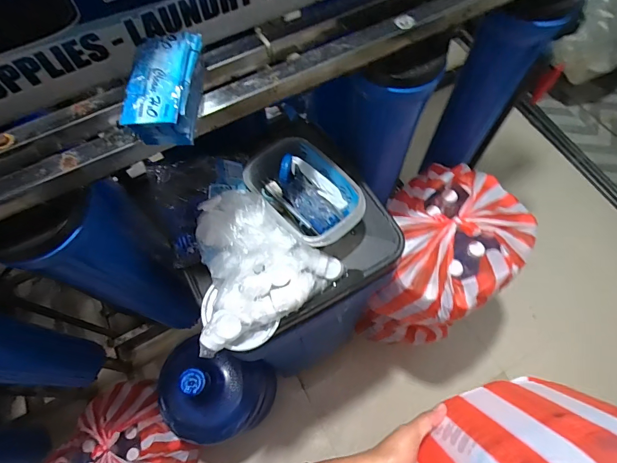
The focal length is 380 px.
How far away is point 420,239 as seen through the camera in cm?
73.6

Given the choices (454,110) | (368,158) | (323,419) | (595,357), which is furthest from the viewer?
(595,357)

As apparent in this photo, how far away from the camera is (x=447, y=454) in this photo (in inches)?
14.36

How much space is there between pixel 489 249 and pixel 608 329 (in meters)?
1.105

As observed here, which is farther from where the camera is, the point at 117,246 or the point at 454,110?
the point at 454,110

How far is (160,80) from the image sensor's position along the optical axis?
346 mm

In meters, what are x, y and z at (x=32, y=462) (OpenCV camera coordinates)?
(-0.860, 0.721, 1.167)

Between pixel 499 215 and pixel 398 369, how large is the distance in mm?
737

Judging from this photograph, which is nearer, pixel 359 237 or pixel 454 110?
pixel 359 237

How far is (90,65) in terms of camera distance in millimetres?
406

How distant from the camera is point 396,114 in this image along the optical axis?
23.24 inches

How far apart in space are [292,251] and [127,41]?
0.314 meters

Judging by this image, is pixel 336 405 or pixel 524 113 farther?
pixel 524 113

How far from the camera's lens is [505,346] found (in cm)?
123.3

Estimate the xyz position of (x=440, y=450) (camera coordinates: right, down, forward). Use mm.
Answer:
(133, 221, 378)

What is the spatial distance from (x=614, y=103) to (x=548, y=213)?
0.632m

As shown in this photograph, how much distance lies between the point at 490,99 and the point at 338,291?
45.6cm

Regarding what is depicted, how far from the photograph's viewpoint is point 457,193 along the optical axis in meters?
0.817

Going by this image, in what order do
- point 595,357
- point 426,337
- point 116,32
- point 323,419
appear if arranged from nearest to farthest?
point 116,32, point 426,337, point 323,419, point 595,357

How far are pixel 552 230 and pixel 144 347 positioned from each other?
5.478 ft

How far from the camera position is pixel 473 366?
1.250m

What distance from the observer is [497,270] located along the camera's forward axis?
0.692 m

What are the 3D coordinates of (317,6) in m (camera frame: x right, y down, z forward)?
(0.012, -0.294, 0.491)
